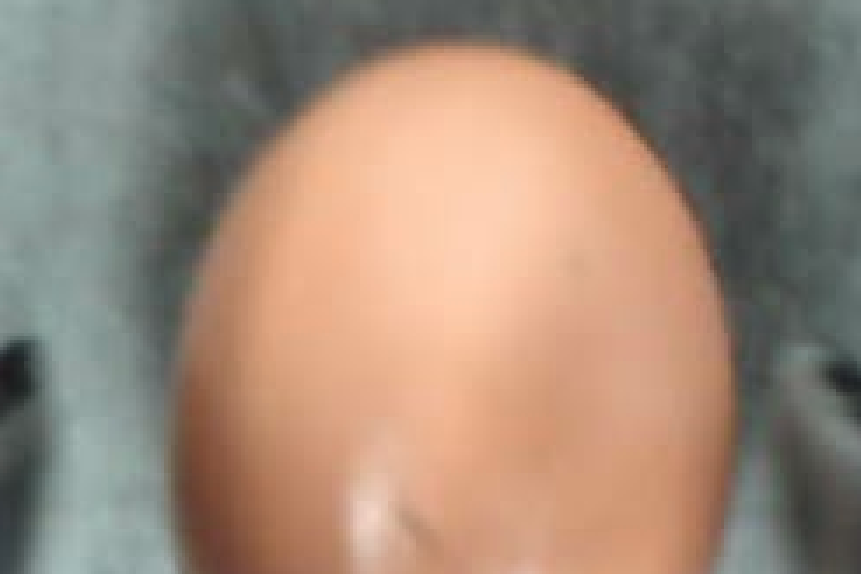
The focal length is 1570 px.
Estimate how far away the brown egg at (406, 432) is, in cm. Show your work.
Physical size ~ 4.1 cm
Endpoints: (176, 432), (733, 432)
Size in the image = 733 - 176 = 557 px
Distance = focal length * physical size / size in the image = 1570 * 4.1 / 557 = 11.6 cm
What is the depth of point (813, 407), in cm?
12.1
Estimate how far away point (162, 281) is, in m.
0.149
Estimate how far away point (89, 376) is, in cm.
15.0
